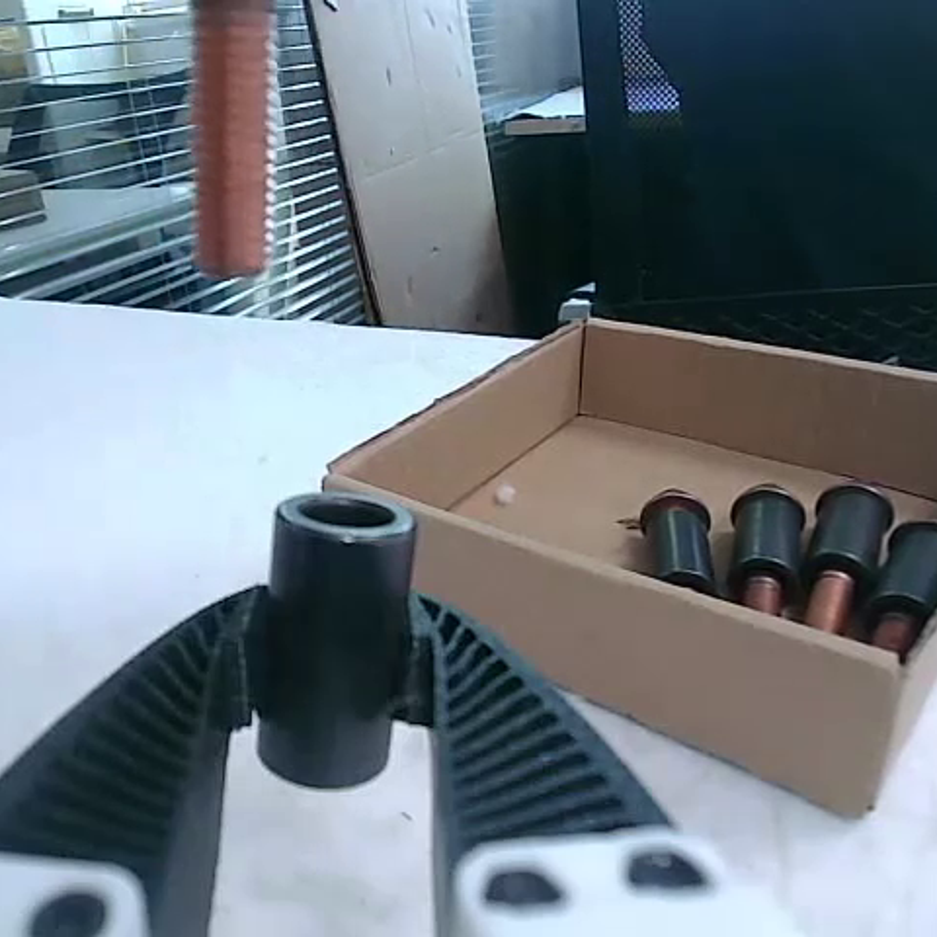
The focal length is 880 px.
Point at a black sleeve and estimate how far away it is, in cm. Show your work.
Position in the image: (338, 569)
Edges: (323, 788), (334, 493)
Apparent span = √((334 − 323)² + (788 − 493)²) = 295 px
True span ≈ 4.2 cm
Distance = focal length × true span / apparent span = 880 × 4.2 / 295 = 12.5 cm
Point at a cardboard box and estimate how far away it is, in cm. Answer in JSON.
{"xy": [512, 549], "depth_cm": 22.8}
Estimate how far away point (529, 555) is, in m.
0.23
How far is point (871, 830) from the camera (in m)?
0.19
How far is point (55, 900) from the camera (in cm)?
7.2
